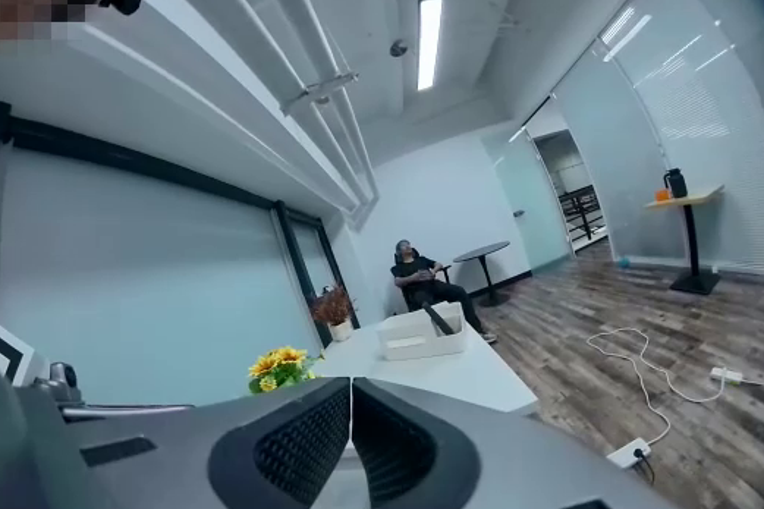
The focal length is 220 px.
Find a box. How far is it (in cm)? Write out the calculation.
Location: (408, 336)
Edges: (381, 343), (466, 324)
Size in the image = √((466 − 381)² + (343 − 324)²) = 87 px
Actual size ≈ 25.3 cm
Depth = focal length × actual size ÷ size in the image = 220 × 25.3 ÷ 87 = 64.0 cm
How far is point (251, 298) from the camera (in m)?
1.22
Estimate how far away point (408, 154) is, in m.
3.31
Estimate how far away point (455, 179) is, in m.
3.16
